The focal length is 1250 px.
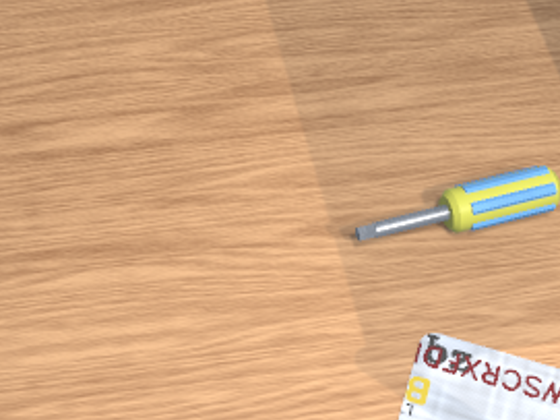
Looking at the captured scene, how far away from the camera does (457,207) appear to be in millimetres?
696

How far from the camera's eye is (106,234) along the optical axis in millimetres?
700

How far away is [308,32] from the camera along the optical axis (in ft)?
2.599

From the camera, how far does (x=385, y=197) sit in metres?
0.726

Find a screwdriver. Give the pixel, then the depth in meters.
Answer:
(480,203), 0.697 meters
